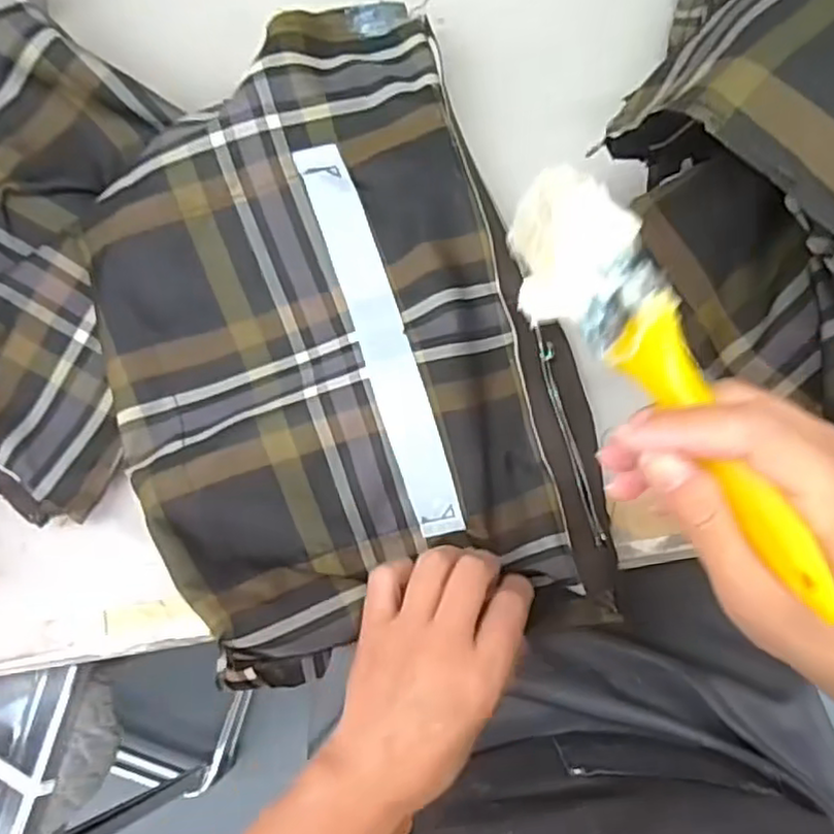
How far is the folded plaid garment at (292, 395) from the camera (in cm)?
35.2
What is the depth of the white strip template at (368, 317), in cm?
35.7
